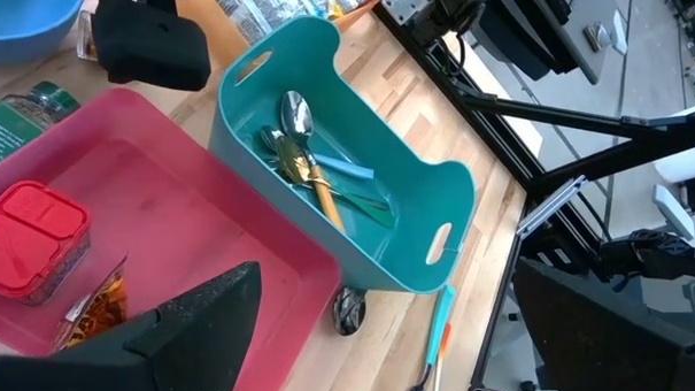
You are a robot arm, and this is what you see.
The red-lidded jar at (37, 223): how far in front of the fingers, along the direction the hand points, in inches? About 4.5 inches.
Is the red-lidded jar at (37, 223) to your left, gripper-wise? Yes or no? Yes.
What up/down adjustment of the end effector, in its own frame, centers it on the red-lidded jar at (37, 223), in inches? Down 1.2 inches.
